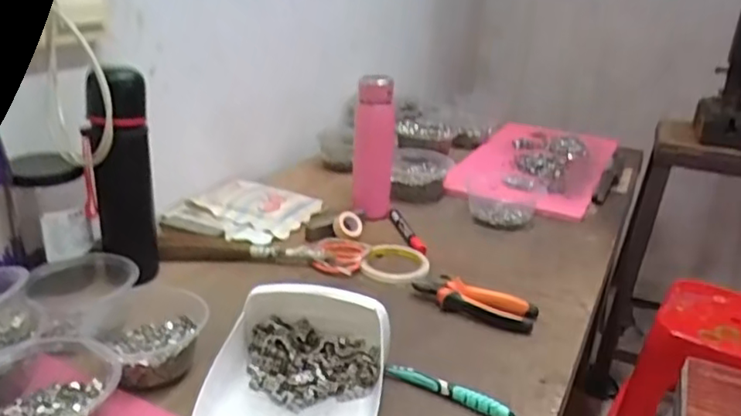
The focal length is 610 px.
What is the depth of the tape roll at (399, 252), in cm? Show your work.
Edge pixels: (362, 260), (429, 272)
Real size across the line of sight ~ 9.4 cm
Size in pixels = sqrt((429 - 362)**2 + (272 - 260)**2) = 68 px
Distance = focal length * real size / size in pixels = 610 * 9.4 / 68 = 84.3 cm
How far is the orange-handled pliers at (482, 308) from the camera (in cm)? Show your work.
Edge pixels: (412, 282), (534, 320)
Real size across the line of sight ~ 15.7 cm
Size in pixels = sqrt((534 - 412)**2 + (320 - 282)**2) = 128 px
Distance = focal length * real size / size in pixels = 610 * 15.7 / 128 = 74.8 cm
